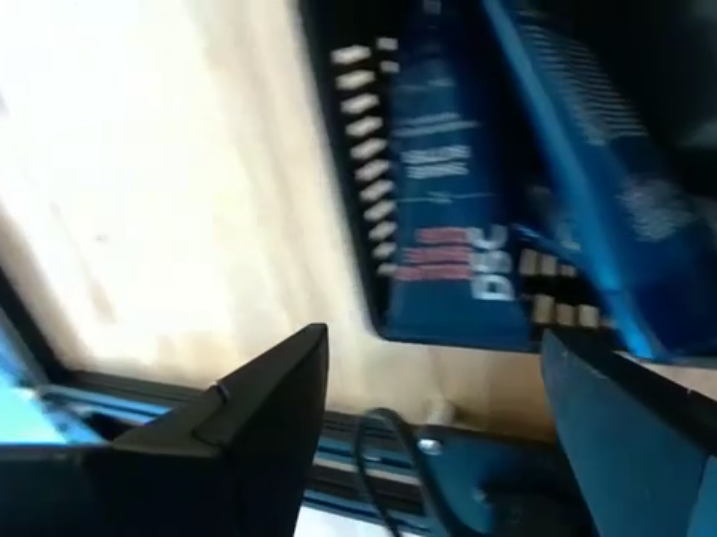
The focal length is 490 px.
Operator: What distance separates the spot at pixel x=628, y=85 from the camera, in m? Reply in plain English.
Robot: The spot at pixel x=628, y=85 lies at roughly 0.140 metres from the camera.
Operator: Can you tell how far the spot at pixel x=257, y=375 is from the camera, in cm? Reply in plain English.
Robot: The spot at pixel x=257, y=375 sits 8.0 centimetres from the camera.
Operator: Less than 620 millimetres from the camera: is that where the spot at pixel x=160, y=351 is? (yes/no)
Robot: Yes.
